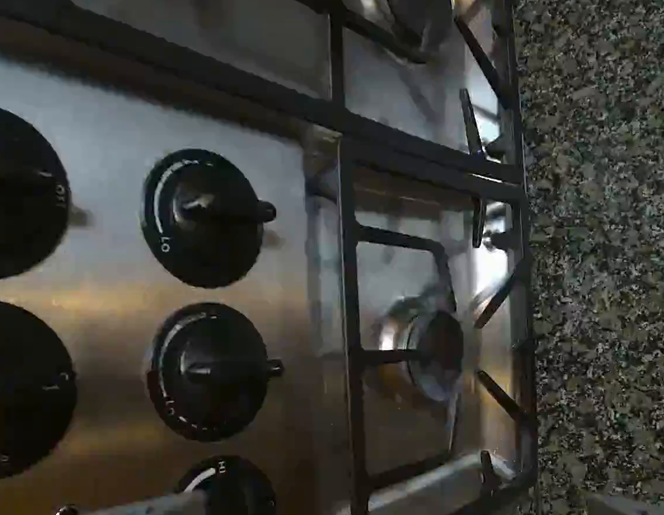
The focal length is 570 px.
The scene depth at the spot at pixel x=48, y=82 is 25.1 cm.
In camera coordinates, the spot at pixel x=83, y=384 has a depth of 24.0 cm.
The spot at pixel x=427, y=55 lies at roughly 44.0 cm from the camera.
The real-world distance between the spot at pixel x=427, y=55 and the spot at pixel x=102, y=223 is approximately 28.6 cm.
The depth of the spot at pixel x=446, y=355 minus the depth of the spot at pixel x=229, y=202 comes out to 13.9 cm.
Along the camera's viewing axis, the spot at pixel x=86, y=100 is 26.2 cm out.
